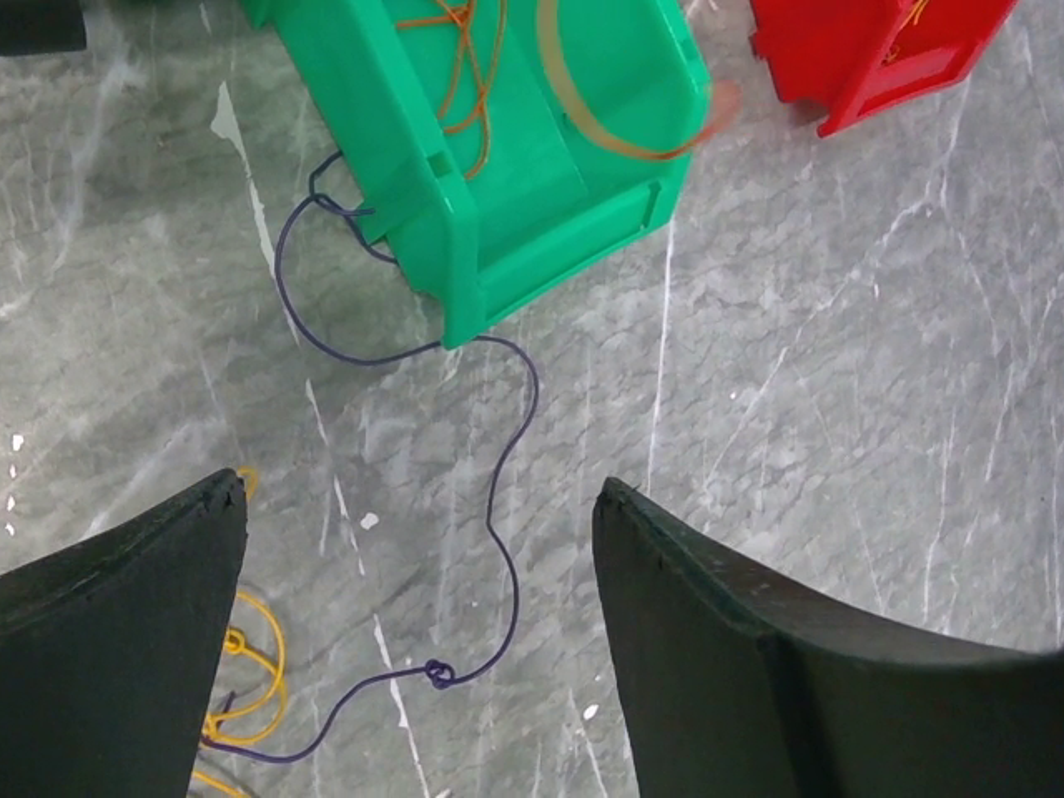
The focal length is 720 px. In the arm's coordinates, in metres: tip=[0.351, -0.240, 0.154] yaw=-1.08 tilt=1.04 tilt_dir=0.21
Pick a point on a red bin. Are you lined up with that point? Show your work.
Red bin: at (858, 54)
Spot straight below the gripper: (278, 475)
Offset right in the image ≈ 0.255 m
Offset up in the image ≈ 0.202 m
Image right, in the arm's axes = (cos(yaw), sin(yaw)) = (cos(-1.08), sin(-1.08)) = (0.471, -0.882)
Image up, in the arm's axes = (-sin(yaw), cos(yaw)) = (0.882, 0.471)
Move = offset right * image right + offset up * image up = 0.255 * (0.471, -0.882) + 0.202 * (0.882, 0.471) = (0.298, -0.130) m
New position = tip + move = (0.351, -0.240) + (0.298, -0.130) = (0.649, -0.370) m
Distance to move = sqrt(0.298^2 + (-0.130)^2) = 0.325 m
Lined up (within 0.02 m)? 0.325 >= 0.02, so no
